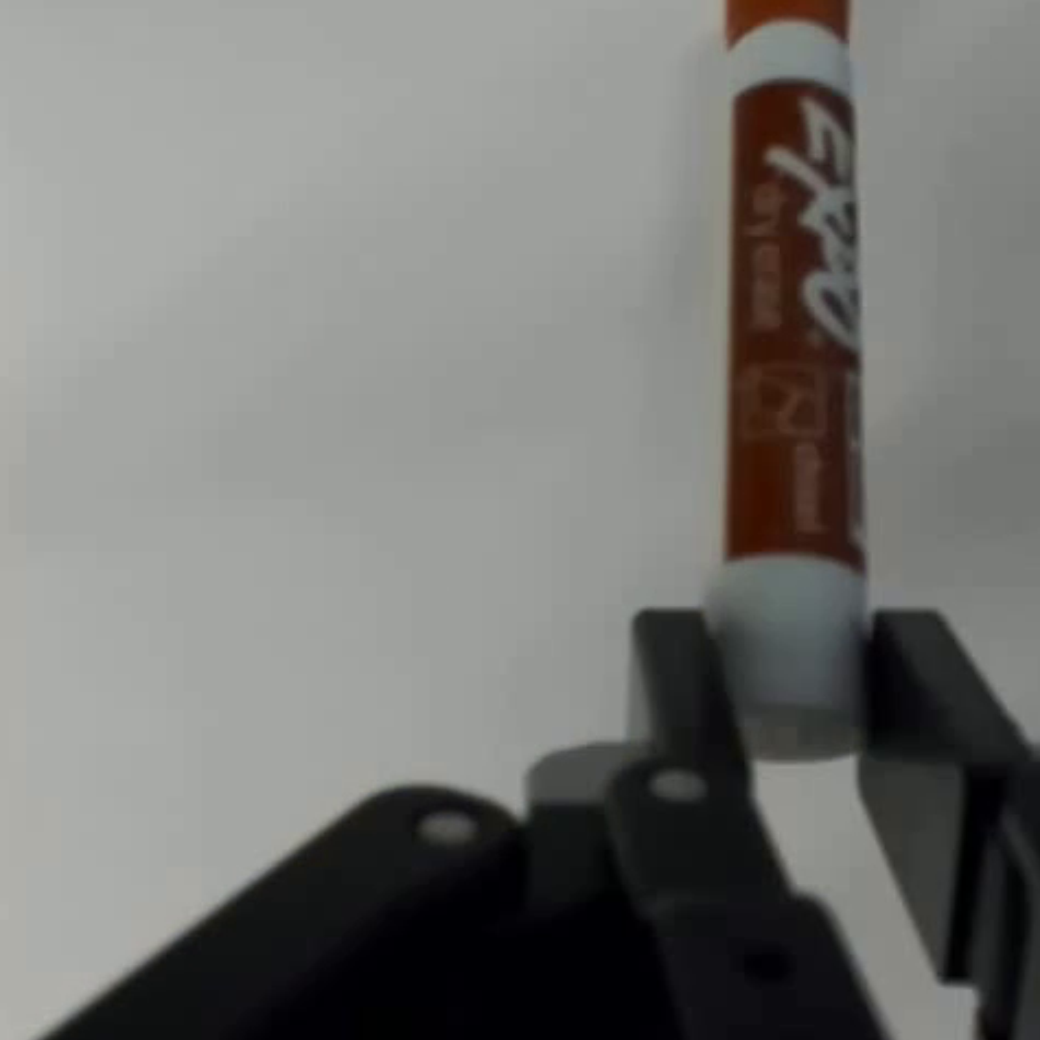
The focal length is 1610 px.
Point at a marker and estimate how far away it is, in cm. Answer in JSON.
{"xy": [789, 581], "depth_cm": 16.8}
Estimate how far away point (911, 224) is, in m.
0.29
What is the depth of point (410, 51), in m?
0.27
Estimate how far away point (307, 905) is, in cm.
11.1
